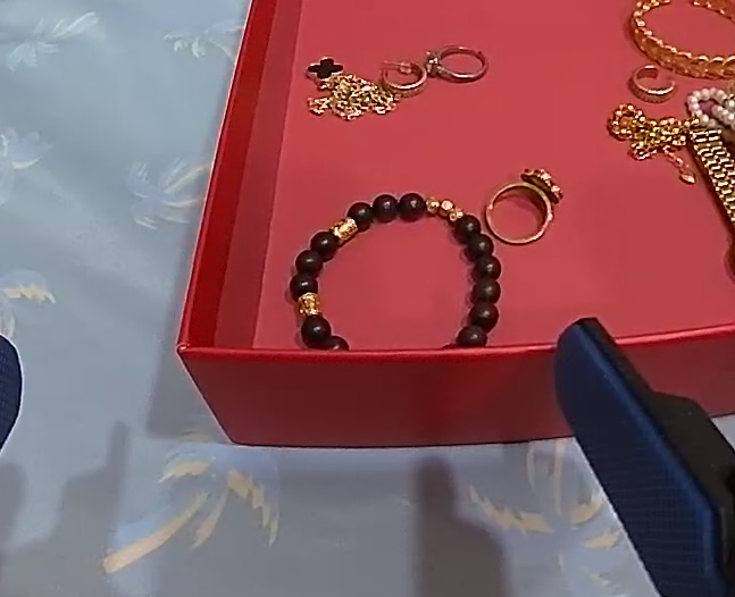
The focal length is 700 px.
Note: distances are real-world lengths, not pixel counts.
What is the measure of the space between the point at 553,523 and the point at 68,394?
0.439ft

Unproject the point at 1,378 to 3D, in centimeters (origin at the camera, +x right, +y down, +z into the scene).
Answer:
(-5.9, 1.6, 10.4)

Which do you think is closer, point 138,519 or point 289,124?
point 138,519

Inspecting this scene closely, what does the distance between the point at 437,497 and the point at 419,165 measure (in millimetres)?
113

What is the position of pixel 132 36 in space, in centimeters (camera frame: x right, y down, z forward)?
(-11.1, -12.1, 29.9)

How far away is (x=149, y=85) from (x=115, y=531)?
0.636ft

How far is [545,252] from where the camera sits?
20.5 cm

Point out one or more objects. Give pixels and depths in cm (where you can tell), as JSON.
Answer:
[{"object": "red tray", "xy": [510, 393], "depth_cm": 14.6}, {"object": "dark beaded bracelet", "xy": [397, 274]}, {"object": "gold ring", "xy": [521, 208]}]

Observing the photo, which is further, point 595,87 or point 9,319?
point 595,87

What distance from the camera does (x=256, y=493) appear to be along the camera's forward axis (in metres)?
0.167

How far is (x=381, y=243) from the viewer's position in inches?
8.31

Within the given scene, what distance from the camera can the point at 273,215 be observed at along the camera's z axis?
222 millimetres

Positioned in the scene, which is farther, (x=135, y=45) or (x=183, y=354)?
(x=135, y=45)

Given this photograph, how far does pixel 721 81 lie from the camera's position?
0.240 meters

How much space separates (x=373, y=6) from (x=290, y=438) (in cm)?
20.1

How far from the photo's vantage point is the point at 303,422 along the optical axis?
0.526 ft

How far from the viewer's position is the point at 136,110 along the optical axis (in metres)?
0.269

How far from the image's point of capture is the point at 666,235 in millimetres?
204
